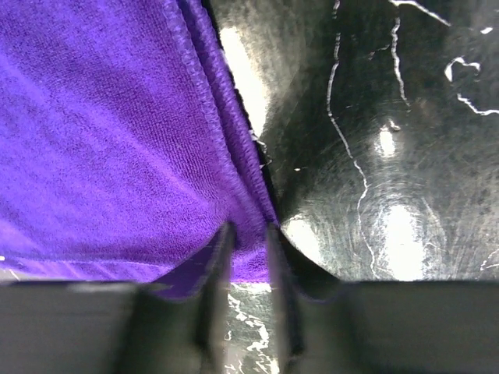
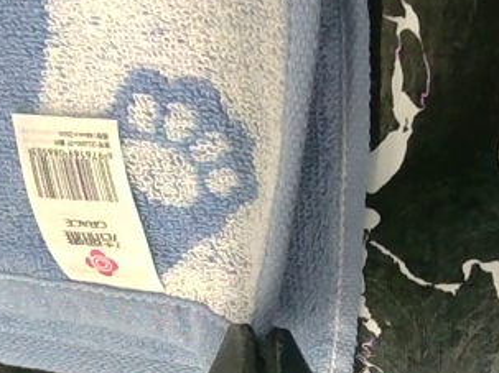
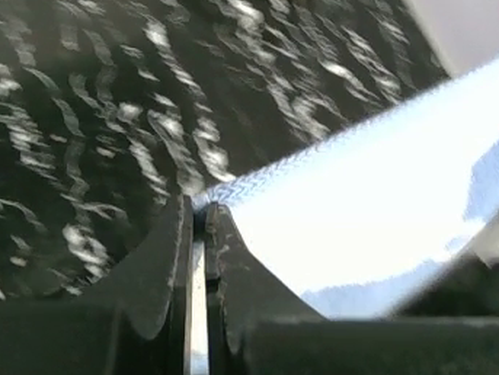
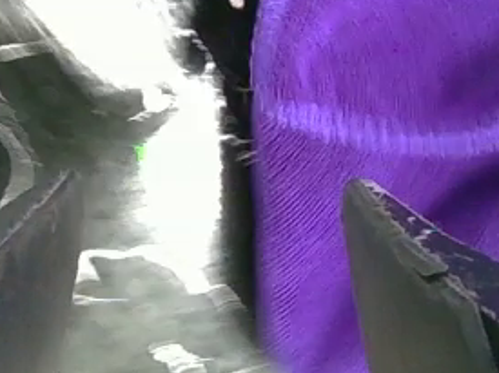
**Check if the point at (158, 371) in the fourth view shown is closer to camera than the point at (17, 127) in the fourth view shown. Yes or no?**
no

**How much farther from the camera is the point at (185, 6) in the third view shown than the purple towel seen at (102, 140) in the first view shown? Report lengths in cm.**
50.7 cm

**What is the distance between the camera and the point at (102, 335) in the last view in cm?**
approx. 21.1 cm

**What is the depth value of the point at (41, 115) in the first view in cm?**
approx. 14.7 cm

